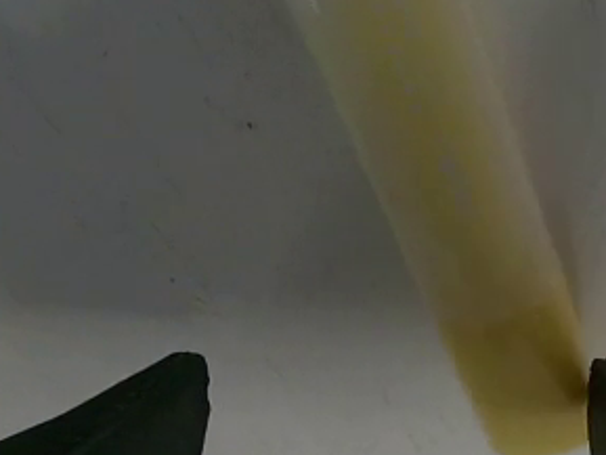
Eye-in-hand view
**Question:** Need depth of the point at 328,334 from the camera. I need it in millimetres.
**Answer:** Around 166 millimetres.

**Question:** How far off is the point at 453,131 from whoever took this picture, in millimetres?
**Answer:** Around 128 millimetres.

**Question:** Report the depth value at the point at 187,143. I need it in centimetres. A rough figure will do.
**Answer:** 14 centimetres.

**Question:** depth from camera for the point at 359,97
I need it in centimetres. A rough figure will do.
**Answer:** The depth is 13 centimetres.

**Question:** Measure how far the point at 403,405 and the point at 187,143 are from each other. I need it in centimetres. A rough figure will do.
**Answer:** Approximately 7 centimetres.

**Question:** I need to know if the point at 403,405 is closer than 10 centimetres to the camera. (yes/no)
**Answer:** No.

